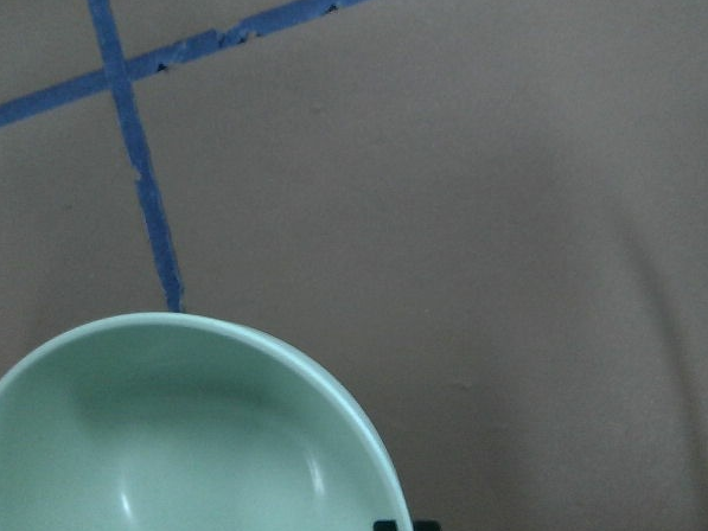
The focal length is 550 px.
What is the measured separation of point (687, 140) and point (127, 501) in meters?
0.240

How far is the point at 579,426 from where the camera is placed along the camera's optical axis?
0.208 metres

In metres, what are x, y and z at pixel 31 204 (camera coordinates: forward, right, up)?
(0.242, -0.142, 0.027)

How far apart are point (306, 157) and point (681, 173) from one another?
143mm

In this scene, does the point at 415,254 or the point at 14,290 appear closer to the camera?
the point at 415,254

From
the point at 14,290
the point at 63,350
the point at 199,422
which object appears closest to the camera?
the point at 63,350

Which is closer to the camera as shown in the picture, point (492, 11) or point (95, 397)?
point (95, 397)

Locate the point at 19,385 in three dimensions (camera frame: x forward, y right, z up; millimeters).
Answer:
(171, -104, -37)

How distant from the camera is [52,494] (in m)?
0.184

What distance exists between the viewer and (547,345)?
20.9cm

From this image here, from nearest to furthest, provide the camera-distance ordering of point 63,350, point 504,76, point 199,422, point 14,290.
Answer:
point 63,350
point 199,422
point 504,76
point 14,290

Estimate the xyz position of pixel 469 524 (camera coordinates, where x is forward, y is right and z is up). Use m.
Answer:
(0.214, 0.045, -0.101)

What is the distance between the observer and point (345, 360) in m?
0.221

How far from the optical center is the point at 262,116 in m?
0.226

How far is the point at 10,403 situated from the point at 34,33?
0.164m

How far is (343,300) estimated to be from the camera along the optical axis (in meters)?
0.221

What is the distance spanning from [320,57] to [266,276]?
9.2cm

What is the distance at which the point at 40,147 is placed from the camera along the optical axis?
0.241m

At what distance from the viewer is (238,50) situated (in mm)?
227

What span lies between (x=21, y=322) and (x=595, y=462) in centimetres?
24.5

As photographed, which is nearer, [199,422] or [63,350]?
[63,350]

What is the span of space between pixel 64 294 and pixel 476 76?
0.641 feet

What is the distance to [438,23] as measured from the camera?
21.5cm
